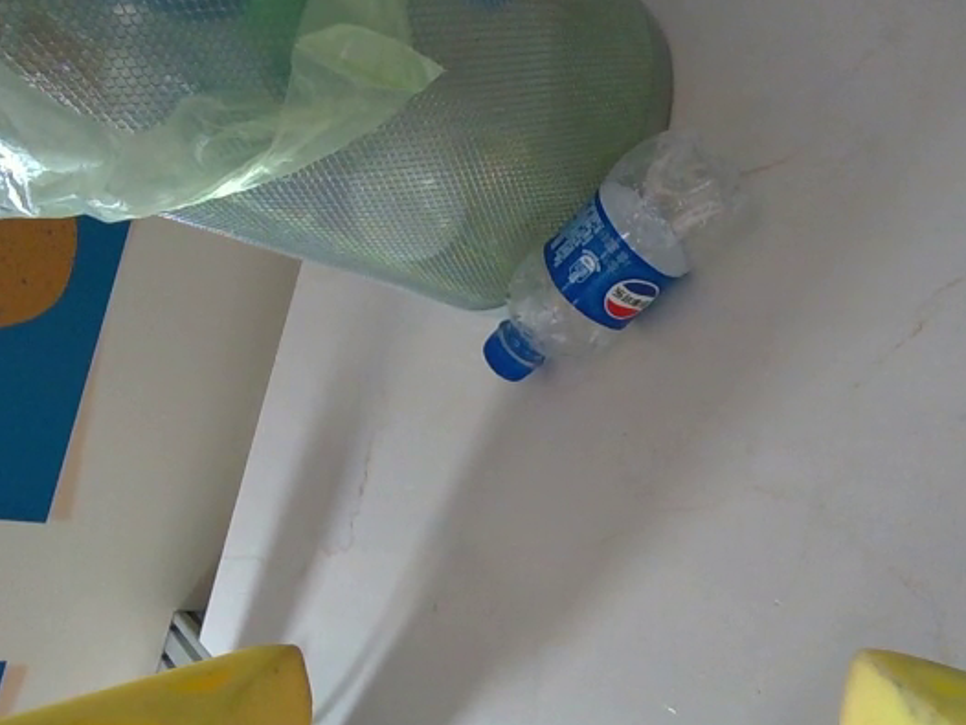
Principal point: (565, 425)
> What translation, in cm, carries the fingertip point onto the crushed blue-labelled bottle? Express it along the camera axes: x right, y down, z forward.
1.8, -10.6, 23.1
